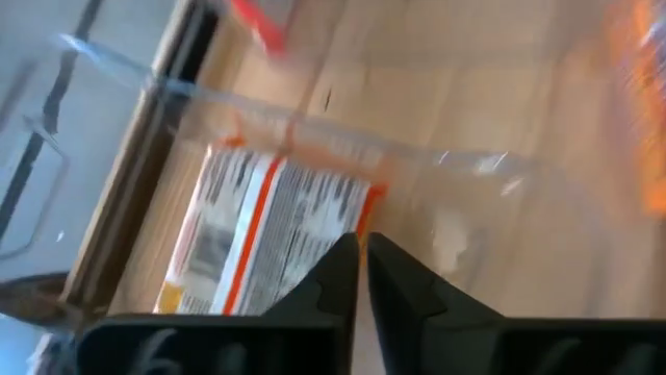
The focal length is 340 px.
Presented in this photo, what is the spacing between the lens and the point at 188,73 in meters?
0.258

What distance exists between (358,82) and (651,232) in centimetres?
19.5

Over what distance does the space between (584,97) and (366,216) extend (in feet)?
0.507

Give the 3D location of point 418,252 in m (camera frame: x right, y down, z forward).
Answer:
(0.052, 0.039, 0.210)

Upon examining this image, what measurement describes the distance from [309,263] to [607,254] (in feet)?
0.554

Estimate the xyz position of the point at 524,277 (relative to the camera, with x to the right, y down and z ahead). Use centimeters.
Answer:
(11.1, 5.1, 19.6)

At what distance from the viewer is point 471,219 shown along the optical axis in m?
0.207

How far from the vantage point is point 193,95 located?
260 millimetres

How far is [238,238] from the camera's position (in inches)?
7.45

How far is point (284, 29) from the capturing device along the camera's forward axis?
0.245 metres

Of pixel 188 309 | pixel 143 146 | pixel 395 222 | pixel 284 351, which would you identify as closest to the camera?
pixel 284 351

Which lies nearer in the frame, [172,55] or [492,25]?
[492,25]

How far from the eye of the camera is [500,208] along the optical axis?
0.205 m

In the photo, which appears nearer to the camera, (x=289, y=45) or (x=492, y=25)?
(x=492, y=25)

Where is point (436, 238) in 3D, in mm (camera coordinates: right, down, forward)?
(63, 29, 209)

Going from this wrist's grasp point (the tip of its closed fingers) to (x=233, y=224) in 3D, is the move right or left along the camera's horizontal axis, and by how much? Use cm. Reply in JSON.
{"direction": "left", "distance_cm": 6.8}

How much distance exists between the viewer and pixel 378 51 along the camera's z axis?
23.6 centimetres

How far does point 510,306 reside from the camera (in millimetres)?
195

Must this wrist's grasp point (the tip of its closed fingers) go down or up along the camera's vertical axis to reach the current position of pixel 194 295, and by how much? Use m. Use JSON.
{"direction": "down", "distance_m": 0.040}

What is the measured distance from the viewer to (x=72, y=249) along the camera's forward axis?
0.245 metres

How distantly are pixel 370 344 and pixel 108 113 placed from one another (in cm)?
25.6

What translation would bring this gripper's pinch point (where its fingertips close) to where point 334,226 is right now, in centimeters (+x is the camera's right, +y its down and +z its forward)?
(-1.0, 0.1, 7.5)

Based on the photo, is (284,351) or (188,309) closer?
(284,351)

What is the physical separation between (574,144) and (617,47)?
66 millimetres

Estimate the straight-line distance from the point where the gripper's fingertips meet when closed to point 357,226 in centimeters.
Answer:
7.4

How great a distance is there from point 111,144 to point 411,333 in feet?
0.884

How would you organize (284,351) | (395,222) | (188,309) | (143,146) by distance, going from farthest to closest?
1. (143,146)
2. (395,222)
3. (188,309)
4. (284,351)
